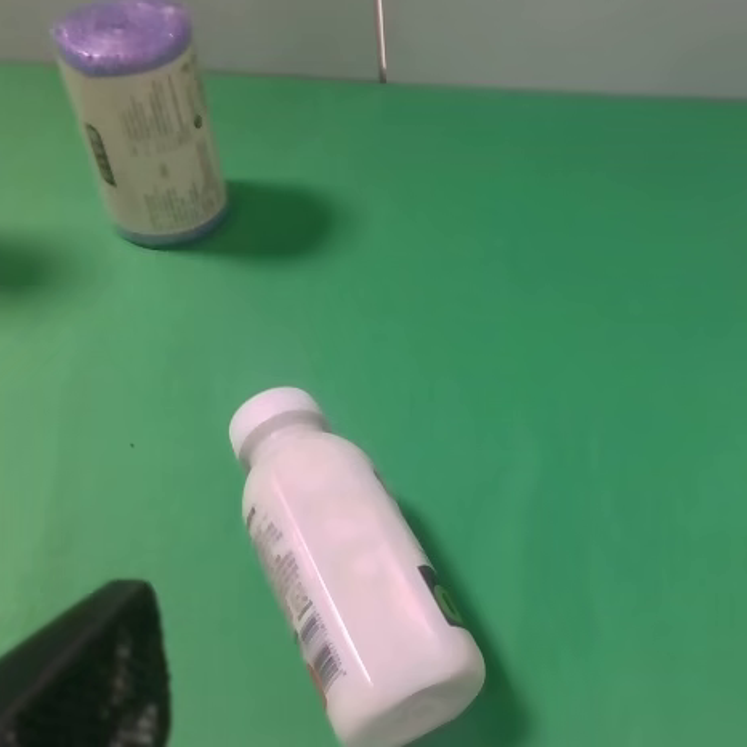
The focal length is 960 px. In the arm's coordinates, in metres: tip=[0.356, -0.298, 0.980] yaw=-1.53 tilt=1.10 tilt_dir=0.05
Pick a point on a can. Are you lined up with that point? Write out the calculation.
Can: at (143, 121)
Spot straight below the gripper: below the image
Gap right in the image ≈ -0.171 m
Gap up in the image ≈ 0.328 m
Image right, in the arm's axes = (cos(yaw), sin(yaw)) = (cos(-1.53), sin(-1.53)) = (0.041, -0.999)
Image up, in the arm's axes = (-sin(yaw), cos(yaw)) = (0.999, 0.041)
Move = gap right × image right + gap up × image up = -0.171 × (0.041, -0.999) + 0.328 × (0.999, 0.041) = (0.321, 0.184) m
Target = tip + move = (0.356, -0.298) + (0.321, 0.184) = (0.677, -0.114) m
Distance to move = √(0.321² + 0.184²) = 0.370 m
Lined up (within 0.02 m)? 0.370 ≥ 0.02, so no
